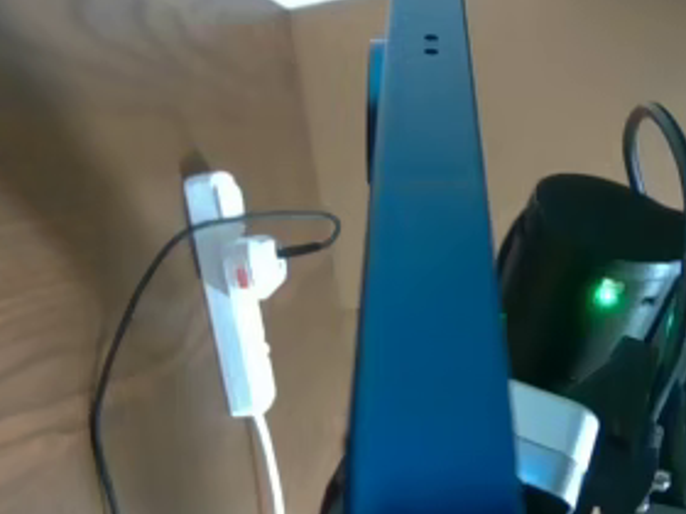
lens-to-pixel (285,189) distance ... 937 mm.
pixel (569,3)/pixel (459,160) farther from lens ... Pixel (569,3).
pixel (133,263) depth value ... 562 mm.
line length pixel (569,3) to pixel (285,189) ... 415 mm.
depth at pixel (532,402) ... 176 mm.
pixel (280,62) or pixel (113,400) in front ... Pixel (113,400).
true distance pixel (133,263) to pixel (113,400) ... 100 mm.
